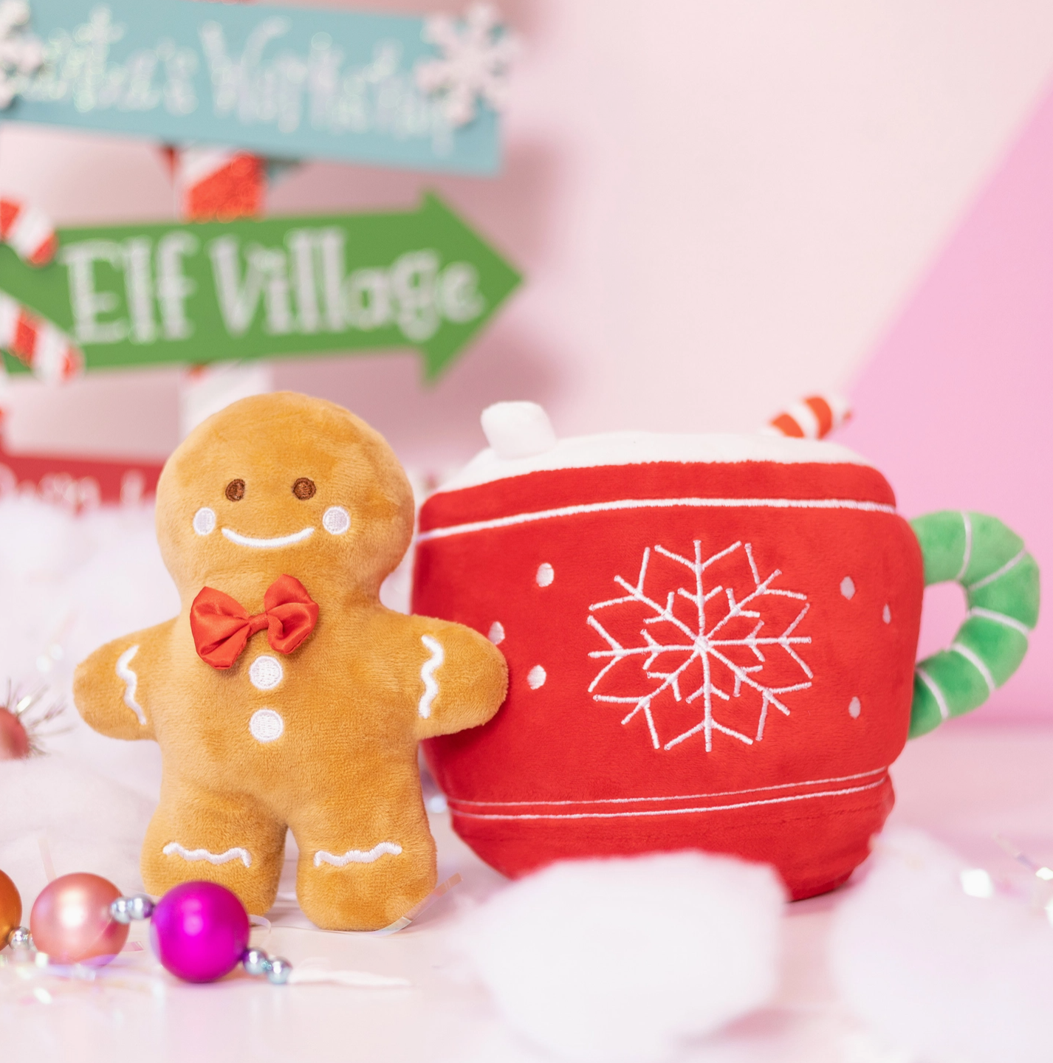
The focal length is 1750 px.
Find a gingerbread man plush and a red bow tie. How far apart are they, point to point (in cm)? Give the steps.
Gingerbread man plush: pixel (292, 669), depth ≈ 60.0 cm
Red bow tie: pixel (239, 626), depth ≈ 59.3 cm
Offset across the image ≈ 2.2 cm
Depth offset = 60.0 − 59.3 = 0.7 cm
Straight-line distance = √(offset across the image² + depth offset²) = √(2.2² + 0.7²) = 2.3 cm
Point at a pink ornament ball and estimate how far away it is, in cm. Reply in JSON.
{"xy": [199, 931], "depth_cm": 54.9}
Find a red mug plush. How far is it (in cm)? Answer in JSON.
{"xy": [702, 641], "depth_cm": 60.3}
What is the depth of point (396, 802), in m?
0.609
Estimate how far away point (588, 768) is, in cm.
60.5
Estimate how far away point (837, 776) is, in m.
0.619
